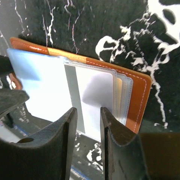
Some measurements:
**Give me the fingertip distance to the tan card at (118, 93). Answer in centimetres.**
3.3 centimetres

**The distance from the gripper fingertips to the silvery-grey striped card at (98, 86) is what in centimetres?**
2.5 centimetres

